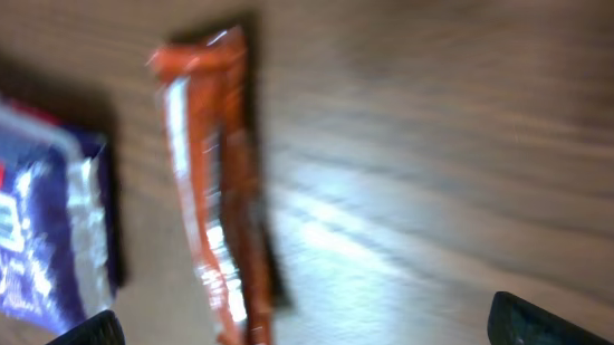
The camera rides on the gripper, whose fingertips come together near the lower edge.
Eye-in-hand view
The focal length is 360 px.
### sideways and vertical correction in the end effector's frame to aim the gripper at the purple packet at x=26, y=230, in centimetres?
Left by 13.9 cm, down by 2.1 cm.

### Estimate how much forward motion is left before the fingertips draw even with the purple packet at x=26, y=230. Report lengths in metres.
0.089 m.

